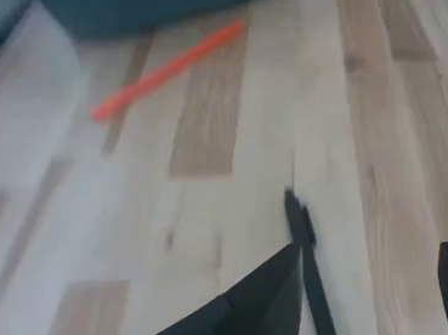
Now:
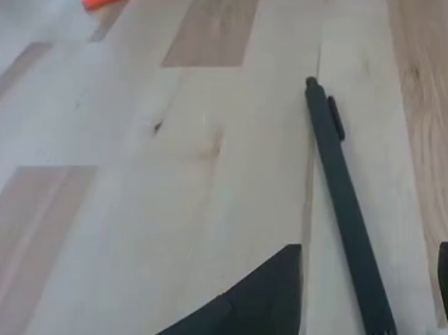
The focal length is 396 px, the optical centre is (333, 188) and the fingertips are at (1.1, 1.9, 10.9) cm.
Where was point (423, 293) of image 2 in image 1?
out of view
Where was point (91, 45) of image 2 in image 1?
[104, 157]
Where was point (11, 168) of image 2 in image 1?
[61, 284]
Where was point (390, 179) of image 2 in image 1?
[351, 277]
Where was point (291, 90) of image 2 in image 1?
[273, 198]
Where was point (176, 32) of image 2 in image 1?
[174, 140]
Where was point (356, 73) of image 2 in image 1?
[324, 176]
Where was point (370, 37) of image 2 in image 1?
[335, 137]
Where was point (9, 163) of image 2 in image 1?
[58, 278]
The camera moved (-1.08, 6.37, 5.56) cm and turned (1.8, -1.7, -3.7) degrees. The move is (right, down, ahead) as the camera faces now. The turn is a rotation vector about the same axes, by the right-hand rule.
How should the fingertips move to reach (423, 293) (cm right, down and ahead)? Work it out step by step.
In image 1: out of view, so can't triangulate
Estimated depth ~ 13.9 cm
Right of the camera = (x - centre x) * depth / focal length = (423 - 333) * 13.9 / 396 = 3.2 cm
Down from the camera = (y - centre y) * depth / focal length = (293 - 188) * 13.9 / 396 = 3.7 cm
From the fingertips = (right, down, depth) - fingertips = (3.2, 3.7, 13.9) - (1.1, 1.9, 10.9) = (2.1, 1.8, 3.0) cm
Between the fingers? no
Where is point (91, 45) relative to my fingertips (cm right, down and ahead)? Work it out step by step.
In image 1: (104, 157)
Lens distortion: small
With the camera's turn undone = (104, 157) rotated by (-1.8, 1.7, 3.7) degrees = (122, 156)
Shift in y = 156 - 45 = 111 px
Pixels from centre = 156 - 188 = -32 px
Depth = (focal length * move down - pixels from centre * move ahead) / shift = (396 * 6.37 - (-32) * 5.56) / 111 = (2522.52 - (-177.92)) / 111 = 2700.44 / 111 = 24.3 cm
Right of the camera ~ -15.1 cm
Down from the camera ~ -8.9 cm
From the fingertips = (right, down, depth) - fingertips = (-15.1, -8.9, 24.3) - (1.1, 1.9, 10.9) = (-16.2, -10.8, 13.4) cm
Between the fingers? no
